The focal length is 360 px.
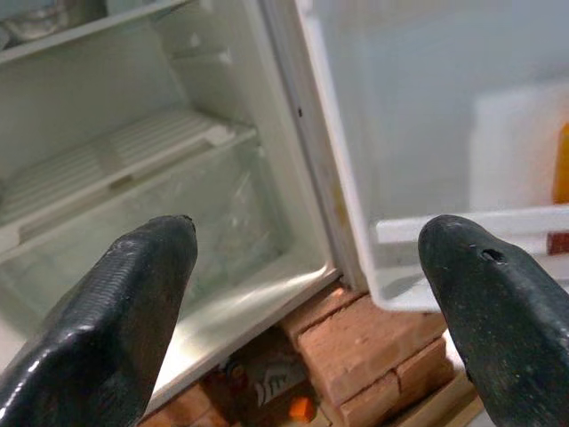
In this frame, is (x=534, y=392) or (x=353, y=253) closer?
(x=534, y=392)

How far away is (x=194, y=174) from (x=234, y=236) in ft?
0.398

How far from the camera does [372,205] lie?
35.9 centimetres

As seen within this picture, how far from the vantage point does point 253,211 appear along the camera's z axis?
56.1 cm

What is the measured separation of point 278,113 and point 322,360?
333 mm

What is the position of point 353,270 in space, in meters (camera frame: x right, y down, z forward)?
(0.094, 0.081, 0.511)

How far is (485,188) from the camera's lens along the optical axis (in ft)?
1.254

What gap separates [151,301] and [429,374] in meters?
0.588

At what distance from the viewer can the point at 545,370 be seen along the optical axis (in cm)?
5.8

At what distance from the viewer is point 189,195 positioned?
19.40 inches

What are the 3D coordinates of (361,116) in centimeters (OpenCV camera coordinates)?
(6.6, -8.5, 32.0)

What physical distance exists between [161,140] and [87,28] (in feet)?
0.517

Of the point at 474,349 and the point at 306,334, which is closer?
the point at 474,349

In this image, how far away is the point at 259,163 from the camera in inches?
20.87

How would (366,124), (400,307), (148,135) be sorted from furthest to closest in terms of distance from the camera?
(148,135)
(400,307)
(366,124)

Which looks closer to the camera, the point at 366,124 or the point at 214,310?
the point at 366,124

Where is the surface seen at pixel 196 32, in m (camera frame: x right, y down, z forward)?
(-0.123, -0.247, 0.496)

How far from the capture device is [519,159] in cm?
35.4

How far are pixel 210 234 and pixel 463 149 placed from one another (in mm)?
349

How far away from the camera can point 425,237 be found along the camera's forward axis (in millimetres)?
100

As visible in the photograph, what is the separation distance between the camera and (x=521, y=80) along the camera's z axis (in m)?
0.314

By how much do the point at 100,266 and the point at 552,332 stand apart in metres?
0.077

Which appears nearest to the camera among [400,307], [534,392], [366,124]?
[534,392]
